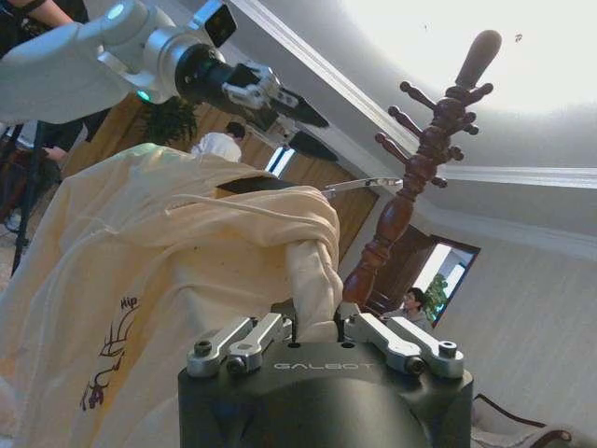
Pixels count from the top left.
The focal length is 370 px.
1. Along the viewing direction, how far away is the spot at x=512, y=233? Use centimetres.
427.7 centimetres.
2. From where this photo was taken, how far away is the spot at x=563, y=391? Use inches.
121.5 inches.
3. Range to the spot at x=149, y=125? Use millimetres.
4191 millimetres.
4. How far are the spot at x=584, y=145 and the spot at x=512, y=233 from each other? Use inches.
75.9 inches.
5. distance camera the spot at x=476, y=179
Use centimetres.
373.5 centimetres.
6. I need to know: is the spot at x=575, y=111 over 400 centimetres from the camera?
No.
